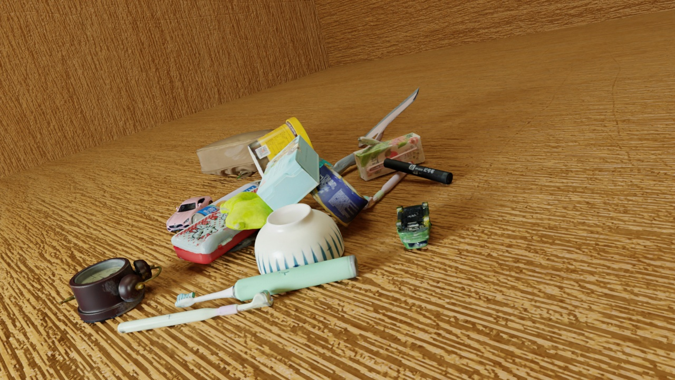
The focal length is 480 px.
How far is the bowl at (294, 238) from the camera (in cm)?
62.4
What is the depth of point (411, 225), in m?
0.594
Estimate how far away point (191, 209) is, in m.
0.892
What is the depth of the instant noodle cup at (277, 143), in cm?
101.3
